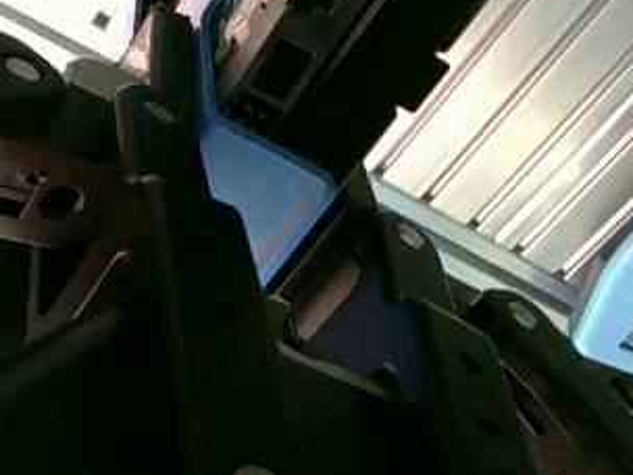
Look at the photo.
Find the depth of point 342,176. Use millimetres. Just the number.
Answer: 140
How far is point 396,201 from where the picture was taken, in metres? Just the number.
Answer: 0.55
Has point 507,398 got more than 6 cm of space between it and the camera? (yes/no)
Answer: Yes
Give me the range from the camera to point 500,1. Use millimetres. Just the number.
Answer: 477
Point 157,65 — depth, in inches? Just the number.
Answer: 5
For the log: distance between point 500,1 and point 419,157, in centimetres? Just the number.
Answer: 11
